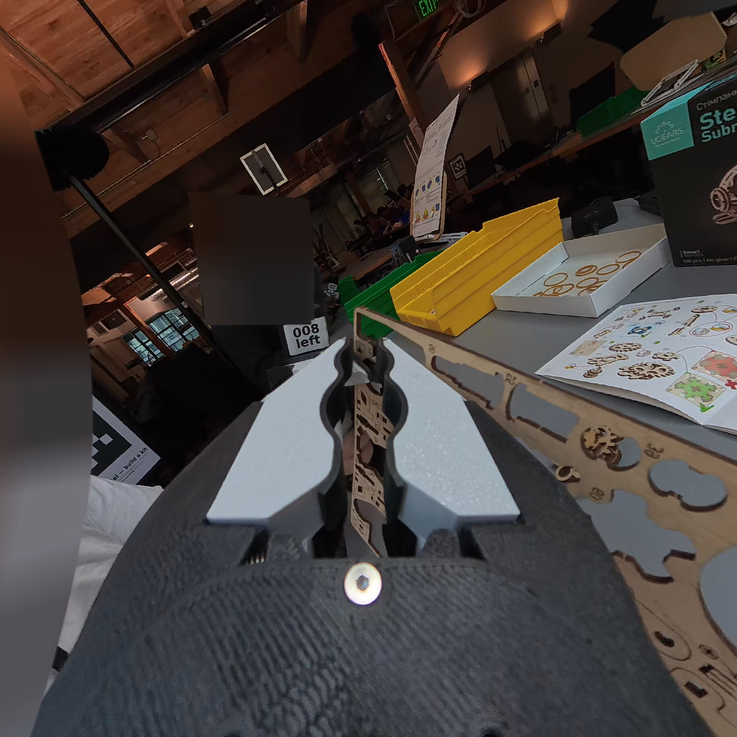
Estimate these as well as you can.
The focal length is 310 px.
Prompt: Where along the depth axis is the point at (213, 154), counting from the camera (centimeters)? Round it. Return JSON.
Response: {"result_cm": 427}

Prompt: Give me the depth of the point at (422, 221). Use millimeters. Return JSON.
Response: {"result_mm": 1297}

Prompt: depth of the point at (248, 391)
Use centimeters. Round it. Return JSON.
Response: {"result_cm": 137}

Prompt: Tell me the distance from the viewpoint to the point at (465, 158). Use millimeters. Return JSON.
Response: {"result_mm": 4941}

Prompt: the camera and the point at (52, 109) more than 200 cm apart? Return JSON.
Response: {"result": true}

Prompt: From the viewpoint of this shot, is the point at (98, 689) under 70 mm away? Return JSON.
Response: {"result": true}

